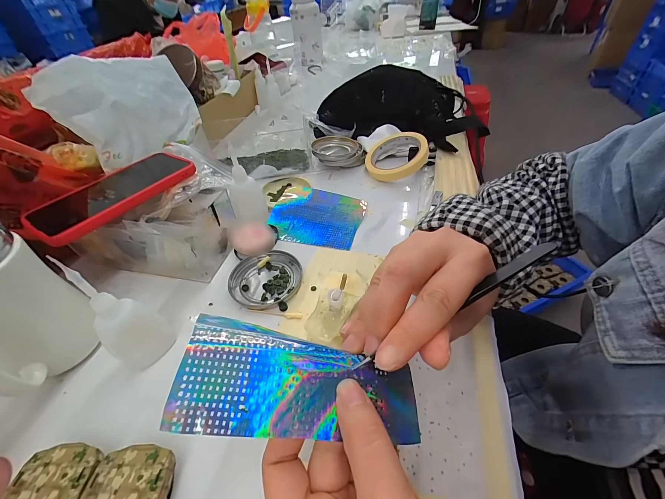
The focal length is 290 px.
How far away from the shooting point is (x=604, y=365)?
0.740 feet

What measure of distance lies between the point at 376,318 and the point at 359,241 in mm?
205

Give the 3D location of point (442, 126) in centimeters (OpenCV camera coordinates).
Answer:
(19.6, -21.8, 51.3)

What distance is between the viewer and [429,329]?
0.473ft

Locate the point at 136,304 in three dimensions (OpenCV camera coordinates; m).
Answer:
(-0.163, 0.046, 0.241)

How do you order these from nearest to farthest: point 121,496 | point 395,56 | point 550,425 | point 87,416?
point 121,496
point 87,416
point 550,425
point 395,56

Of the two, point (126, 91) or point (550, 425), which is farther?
point (126, 91)

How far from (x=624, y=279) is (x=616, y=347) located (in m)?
0.051

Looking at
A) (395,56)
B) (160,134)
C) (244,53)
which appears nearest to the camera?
(160,134)

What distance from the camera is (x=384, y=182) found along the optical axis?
449mm

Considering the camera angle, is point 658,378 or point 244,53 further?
point 244,53

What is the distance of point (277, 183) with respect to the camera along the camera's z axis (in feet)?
1.507

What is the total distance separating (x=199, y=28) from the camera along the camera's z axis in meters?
0.740

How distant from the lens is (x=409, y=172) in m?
0.431

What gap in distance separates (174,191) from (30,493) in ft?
0.903

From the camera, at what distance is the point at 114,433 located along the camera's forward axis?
220 millimetres

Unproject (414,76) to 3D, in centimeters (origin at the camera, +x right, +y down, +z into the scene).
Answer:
(16.4, -34.5, 57.5)

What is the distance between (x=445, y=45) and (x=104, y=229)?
1308mm

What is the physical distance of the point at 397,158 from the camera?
1.654 feet

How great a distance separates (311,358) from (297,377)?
0.45 inches

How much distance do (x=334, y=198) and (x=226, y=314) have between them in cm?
21.5

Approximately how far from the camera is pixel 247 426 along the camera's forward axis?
0.440 ft

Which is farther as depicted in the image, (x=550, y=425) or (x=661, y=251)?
(x=550, y=425)
